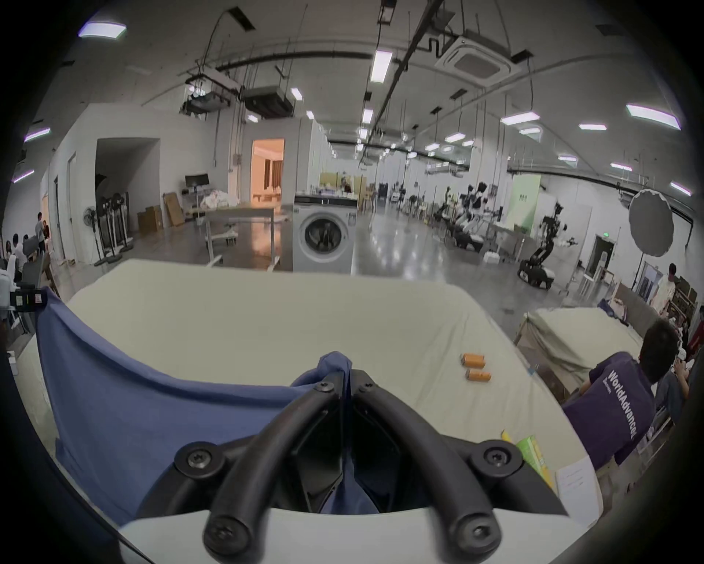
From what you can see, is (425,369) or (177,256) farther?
(177,256)

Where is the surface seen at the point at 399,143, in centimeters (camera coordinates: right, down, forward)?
(190.2, -555.9, 704.1)

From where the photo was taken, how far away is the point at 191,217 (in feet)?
15.178

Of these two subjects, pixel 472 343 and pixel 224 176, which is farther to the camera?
pixel 224 176

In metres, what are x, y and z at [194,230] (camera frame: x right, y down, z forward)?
(-3.565, -1.185, 3.739)

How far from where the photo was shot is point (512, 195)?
3971 millimetres

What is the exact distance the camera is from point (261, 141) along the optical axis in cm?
556.0

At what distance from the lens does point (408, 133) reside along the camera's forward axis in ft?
22.605

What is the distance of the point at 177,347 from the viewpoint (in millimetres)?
415

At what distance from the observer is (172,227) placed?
3.847 metres

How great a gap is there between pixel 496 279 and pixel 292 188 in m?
6.092

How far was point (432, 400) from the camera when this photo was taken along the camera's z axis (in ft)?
1.287

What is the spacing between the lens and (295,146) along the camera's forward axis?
548.2 centimetres

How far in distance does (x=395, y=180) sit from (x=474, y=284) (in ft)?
19.506

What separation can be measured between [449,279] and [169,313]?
2.845 metres

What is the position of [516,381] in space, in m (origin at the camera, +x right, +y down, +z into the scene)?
(0.465, 0.279, 0.426)

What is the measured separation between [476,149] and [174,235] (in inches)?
338.95

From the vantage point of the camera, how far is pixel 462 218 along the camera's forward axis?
463.7cm

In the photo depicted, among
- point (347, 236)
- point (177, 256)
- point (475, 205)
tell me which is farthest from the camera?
point (475, 205)

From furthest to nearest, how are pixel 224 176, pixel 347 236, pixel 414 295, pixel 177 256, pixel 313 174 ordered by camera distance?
pixel 313 174 > pixel 224 176 > pixel 177 256 > pixel 347 236 > pixel 414 295

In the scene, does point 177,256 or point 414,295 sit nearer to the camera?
point 414,295

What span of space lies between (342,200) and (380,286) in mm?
1190

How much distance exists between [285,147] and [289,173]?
2.866 ft
